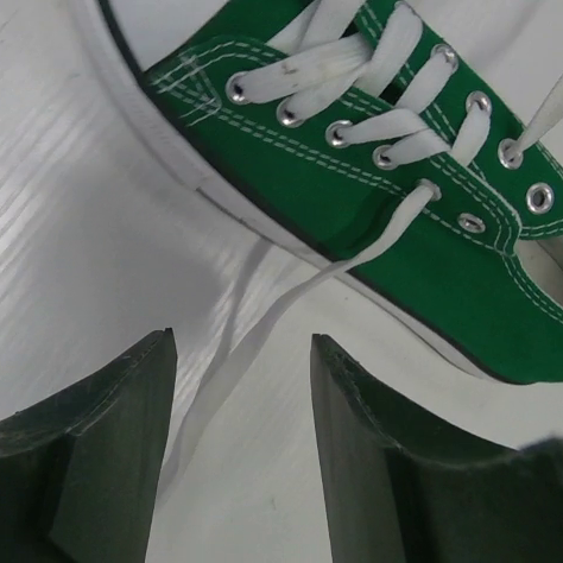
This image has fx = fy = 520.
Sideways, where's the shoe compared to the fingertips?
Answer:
right by 1.7 centimetres
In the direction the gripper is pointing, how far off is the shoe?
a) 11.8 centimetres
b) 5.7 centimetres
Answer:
b
